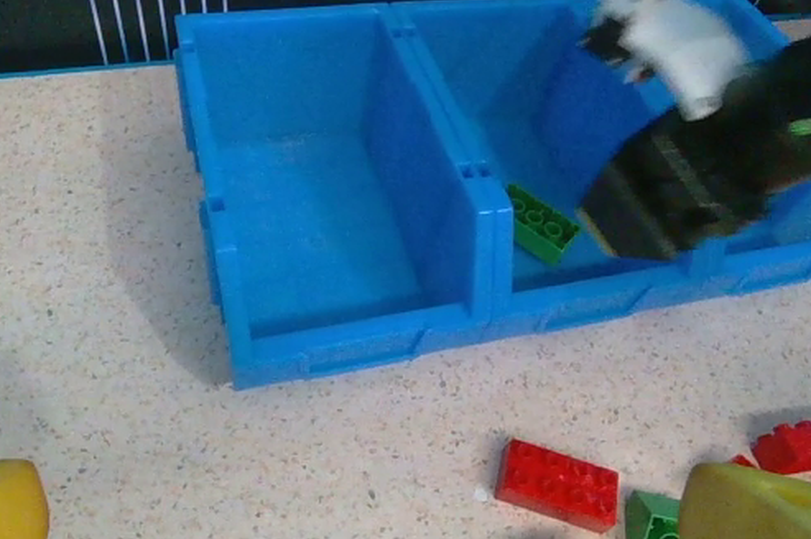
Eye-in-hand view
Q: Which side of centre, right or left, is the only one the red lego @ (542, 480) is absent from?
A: left
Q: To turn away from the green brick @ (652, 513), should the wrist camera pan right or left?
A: left
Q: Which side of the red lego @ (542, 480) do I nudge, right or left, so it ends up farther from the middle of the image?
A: left
